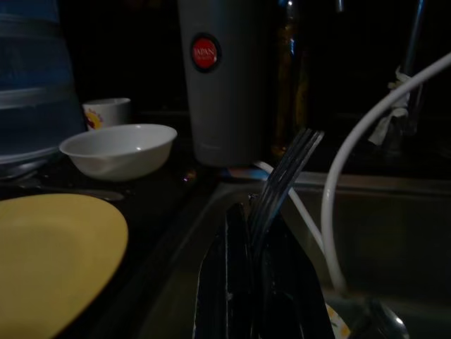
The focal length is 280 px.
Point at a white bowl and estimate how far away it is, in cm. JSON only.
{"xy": [120, 145], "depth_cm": 45.4}
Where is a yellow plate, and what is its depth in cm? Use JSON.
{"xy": [63, 241], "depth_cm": 25.1}
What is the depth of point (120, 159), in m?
0.34
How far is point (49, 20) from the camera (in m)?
0.49
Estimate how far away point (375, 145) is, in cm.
43.5
